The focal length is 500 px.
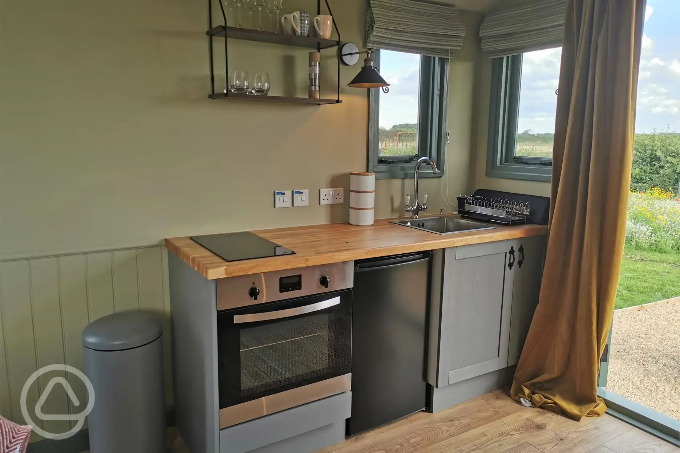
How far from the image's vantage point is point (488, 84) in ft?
10.8

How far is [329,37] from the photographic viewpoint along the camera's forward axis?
2.60 metres

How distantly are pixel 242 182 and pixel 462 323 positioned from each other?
1.37m

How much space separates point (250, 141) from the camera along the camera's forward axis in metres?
2.52

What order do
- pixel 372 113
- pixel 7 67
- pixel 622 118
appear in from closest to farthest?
pixel 7 67, pixel 622 118, pixel 372 113

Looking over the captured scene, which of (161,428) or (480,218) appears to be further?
(480,218)

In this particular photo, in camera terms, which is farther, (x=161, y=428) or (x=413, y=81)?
(x=413, y=81)

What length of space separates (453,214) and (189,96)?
1807 mm

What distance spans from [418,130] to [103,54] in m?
1.90

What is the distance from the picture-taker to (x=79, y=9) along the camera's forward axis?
6.73 ft

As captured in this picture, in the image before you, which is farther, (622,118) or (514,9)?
(514,9)

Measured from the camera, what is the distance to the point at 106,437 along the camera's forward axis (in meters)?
2.02

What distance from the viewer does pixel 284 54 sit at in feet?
8.39

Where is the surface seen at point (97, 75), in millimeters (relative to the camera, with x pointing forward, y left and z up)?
(2121, 1039, 648)

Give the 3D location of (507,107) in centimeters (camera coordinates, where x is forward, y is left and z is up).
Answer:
(324, -110, 78)

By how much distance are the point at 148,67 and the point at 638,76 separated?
2284 millimetres

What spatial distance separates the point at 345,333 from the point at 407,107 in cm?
158

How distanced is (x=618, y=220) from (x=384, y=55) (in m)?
1.60

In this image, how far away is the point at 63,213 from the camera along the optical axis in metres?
2.12

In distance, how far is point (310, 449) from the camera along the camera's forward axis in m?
2.30

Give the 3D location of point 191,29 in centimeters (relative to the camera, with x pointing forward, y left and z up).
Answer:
(230, 69, 91)

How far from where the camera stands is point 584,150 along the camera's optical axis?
2.51m

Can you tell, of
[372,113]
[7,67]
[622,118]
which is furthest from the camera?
[372,113]
